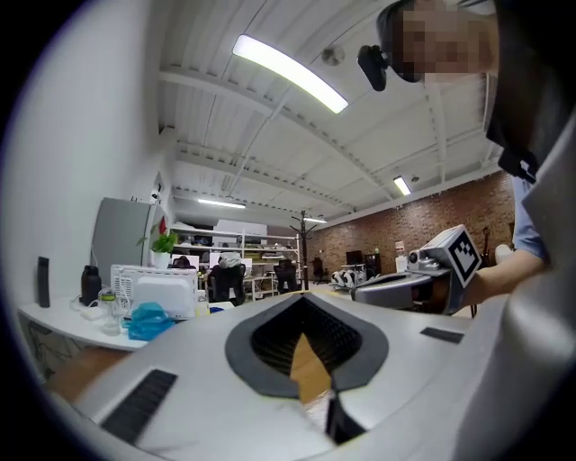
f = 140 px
[INFO] range to the spot at (176,195) (meters): 2.7
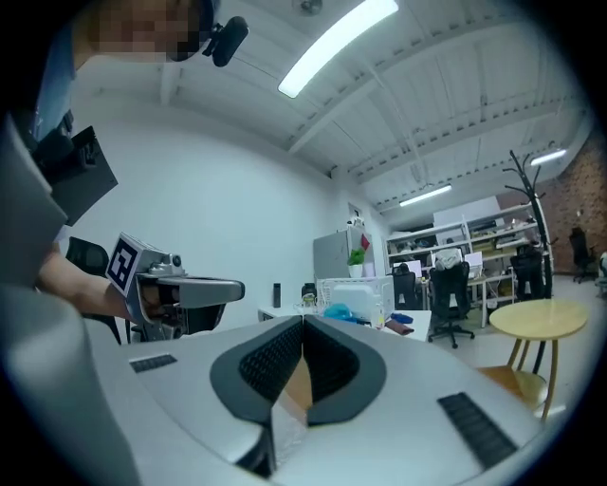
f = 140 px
[INFO] range to the spot at (321,177) (meters): 2.1
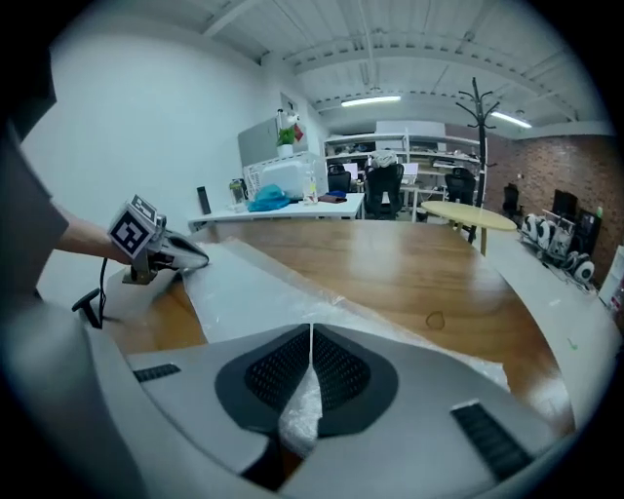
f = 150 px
[INFO] range to the spot at (239,169) (meters): 1.3
